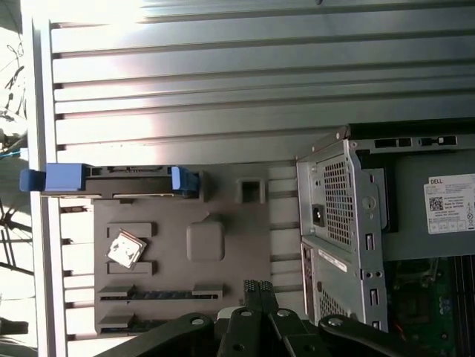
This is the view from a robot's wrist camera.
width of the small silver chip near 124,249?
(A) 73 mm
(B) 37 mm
B
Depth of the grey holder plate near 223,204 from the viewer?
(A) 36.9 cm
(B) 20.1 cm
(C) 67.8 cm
A
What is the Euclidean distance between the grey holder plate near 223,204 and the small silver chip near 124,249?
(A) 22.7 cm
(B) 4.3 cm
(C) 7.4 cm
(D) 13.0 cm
D
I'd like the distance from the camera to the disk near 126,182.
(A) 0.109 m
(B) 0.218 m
B
